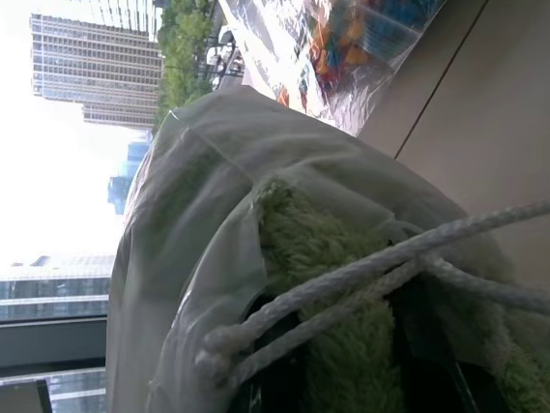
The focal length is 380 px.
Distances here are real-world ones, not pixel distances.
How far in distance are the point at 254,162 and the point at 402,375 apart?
0.254 ft

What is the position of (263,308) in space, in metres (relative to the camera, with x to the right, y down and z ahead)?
(-0.002, 0.017, 0.064)

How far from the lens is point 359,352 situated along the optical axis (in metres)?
0.063

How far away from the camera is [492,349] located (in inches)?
3.02

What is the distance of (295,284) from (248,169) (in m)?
0.055

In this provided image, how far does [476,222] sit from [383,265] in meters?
0.022

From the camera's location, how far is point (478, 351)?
0.251 ft

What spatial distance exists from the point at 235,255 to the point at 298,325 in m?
0.021

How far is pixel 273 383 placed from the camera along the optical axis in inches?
2.43

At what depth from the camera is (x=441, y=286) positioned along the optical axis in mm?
75

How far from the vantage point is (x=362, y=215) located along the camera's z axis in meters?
0.085

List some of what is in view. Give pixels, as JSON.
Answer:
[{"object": "white cord", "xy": [381, 264]}, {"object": "towel", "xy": [332, 264]}]

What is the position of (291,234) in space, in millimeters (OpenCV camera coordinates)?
(3, 6, 78)

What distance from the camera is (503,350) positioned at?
0.076 m

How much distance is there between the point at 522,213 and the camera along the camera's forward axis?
0.262 ft
